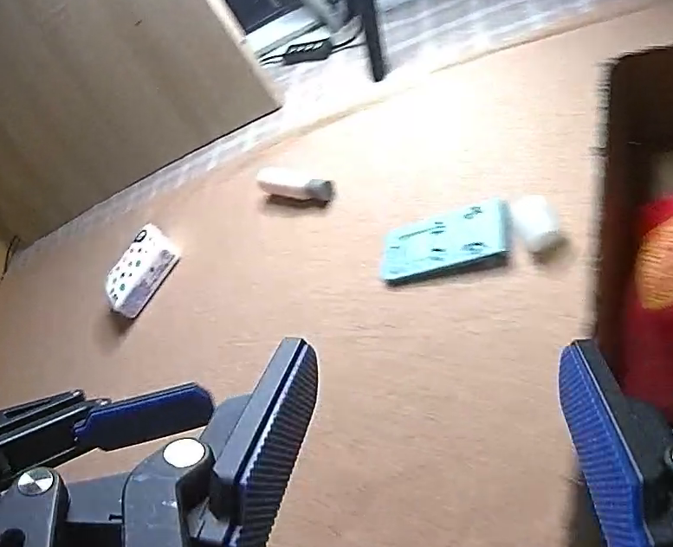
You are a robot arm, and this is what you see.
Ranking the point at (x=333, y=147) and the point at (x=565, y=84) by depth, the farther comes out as the point at (x=333, y=147).
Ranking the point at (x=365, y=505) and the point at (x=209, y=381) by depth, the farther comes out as the point at (x=209, y=381).
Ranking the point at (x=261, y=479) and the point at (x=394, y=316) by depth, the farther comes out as the point at (x=394, y=316).
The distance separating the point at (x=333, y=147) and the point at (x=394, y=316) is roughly seventeen centimetres.
